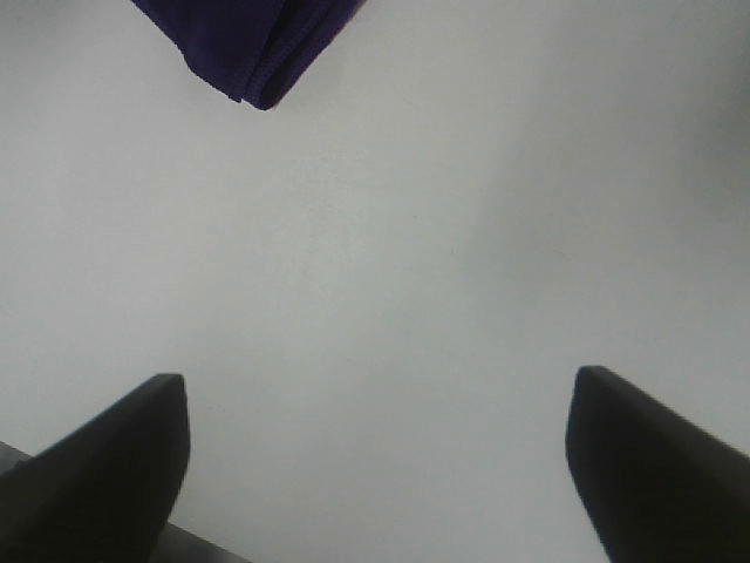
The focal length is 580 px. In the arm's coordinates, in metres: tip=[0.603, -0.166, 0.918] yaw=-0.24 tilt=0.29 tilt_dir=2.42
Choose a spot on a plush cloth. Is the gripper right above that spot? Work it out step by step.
Plush cloth: pixel (251, 47)
Where the gripper would land: (457, 246)
Error right in the picture ~ -0.082 m
Error up in the picture ~ 0.087 m
Picture right, in the arm's axes = (cos(yaw), sin(yaw)) = (cos(-0.24), sin(-0.24)) = (0.971, -0.238)
Picture up, in the arm's axes = (-sin(yaw), cos(yaw)) = (0.238, 0.971)
Move = error right * picture right + error up * picture up = -0.082 * (0.971, -0.238) + 0.087 * (0.238, 0.971) = (-0.059, 0.104) m
New position = tip + move = (0.603, -0.166) + (-0.059, 0.104) = (0.544, -0.062) m
Length of the move = sqrt((-0.059)**2 + 0.104**2) = 0.120 m
Lined up (within 0.02 m)? 0.120 >= 0.02, so no
